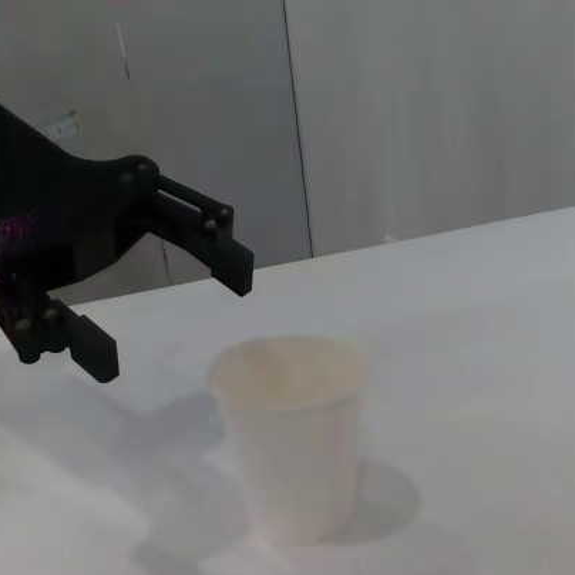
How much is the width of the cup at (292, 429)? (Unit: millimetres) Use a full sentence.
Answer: The width of the cup at (292, 429) is 60mm.
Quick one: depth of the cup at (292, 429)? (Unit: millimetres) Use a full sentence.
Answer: From the lens, the cup at (292, 429) is about 375mm away.
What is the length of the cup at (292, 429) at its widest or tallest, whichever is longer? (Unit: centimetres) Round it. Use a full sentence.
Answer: Physically, the cup at (292, 429) is about 10cm in length.
